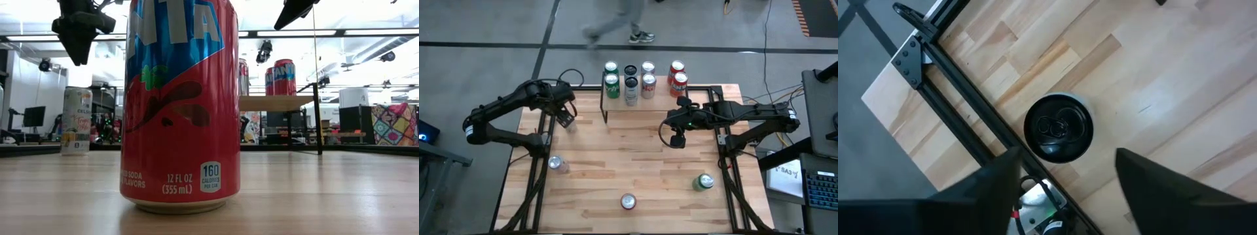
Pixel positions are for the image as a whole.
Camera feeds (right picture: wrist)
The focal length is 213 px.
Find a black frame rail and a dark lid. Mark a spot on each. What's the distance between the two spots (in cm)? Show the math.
Black frame rail: at (974, 99), depth: about 32.6 cm
Dark lid: at (1058, 128), depth: about 16.4 cm
Gap in the image plane: about 12.8 cm
Depth gap = 32.6 - 16.4 = 16.2 cm
Straight-line distance = sqrt(gap in the image plane^2 + depth gap^2) = sqrt(12.8^2 + 16.2^2) = 20.6 cm
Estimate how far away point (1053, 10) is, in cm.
30.0
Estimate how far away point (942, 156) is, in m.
0.371
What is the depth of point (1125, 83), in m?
0.296
